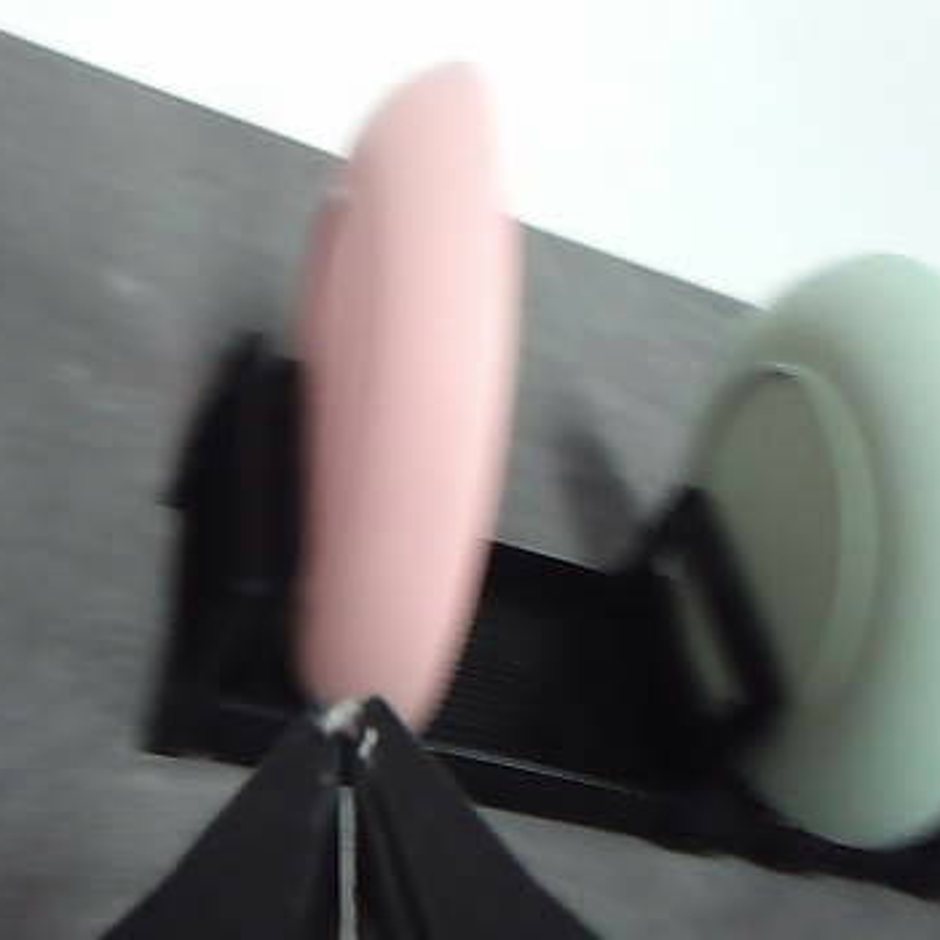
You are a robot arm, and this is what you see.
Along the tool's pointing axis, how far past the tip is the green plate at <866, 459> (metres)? about 0.23 metres
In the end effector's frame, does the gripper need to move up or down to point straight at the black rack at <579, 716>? down
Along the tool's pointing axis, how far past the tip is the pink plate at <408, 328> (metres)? about 0.16 metres
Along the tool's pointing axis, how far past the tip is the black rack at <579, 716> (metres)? about 0.29 metres
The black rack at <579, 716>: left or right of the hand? right
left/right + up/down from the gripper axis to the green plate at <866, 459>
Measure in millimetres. right: 150 millimetres, down: 56 millimetres
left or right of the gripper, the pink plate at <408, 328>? right
